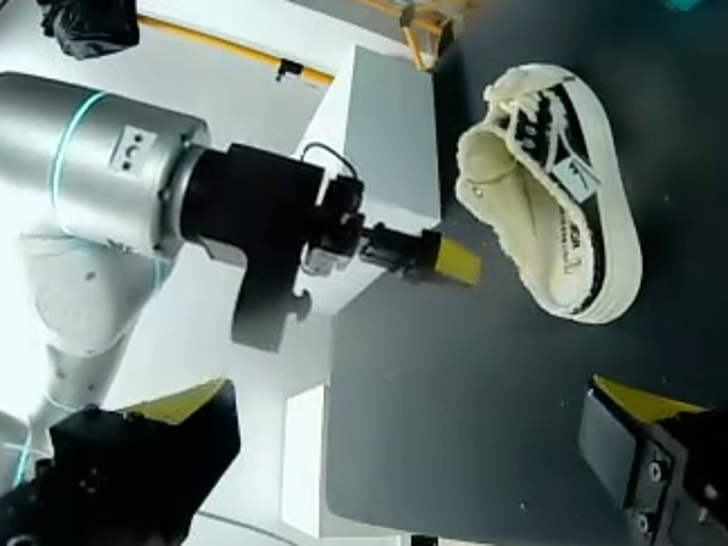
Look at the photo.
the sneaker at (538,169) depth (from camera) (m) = 0.328
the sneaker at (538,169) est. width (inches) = 4.6
